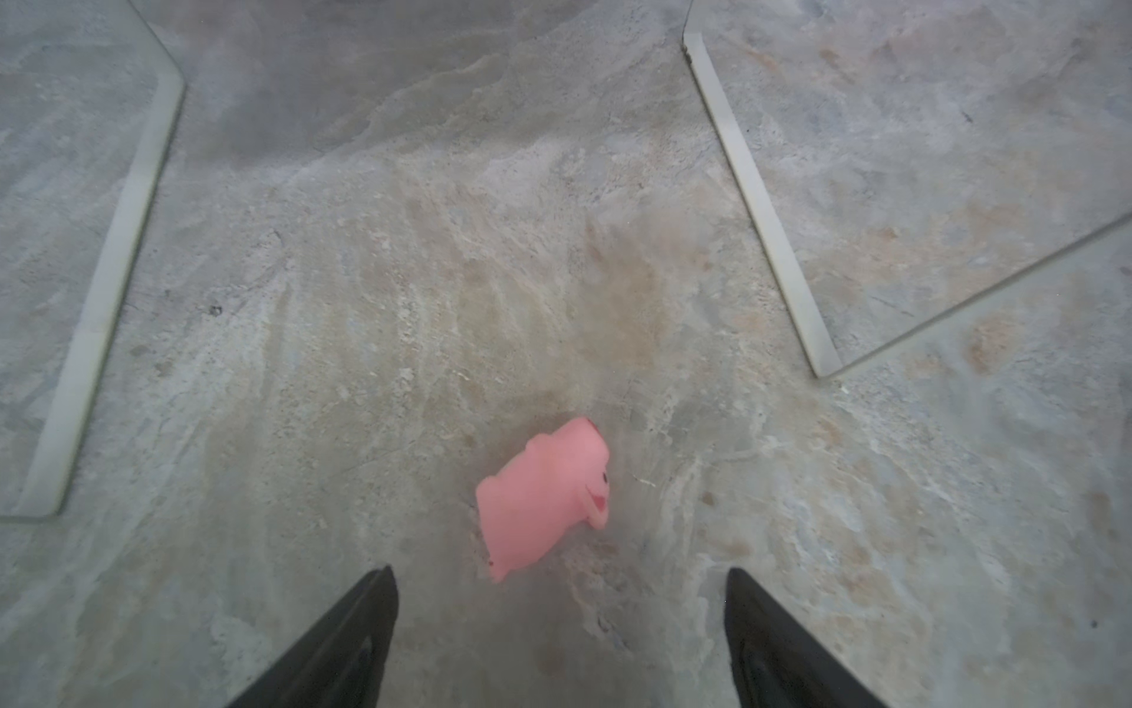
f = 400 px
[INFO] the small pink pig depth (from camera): 11.3 cm.
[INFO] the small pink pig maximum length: 4.1 cm.
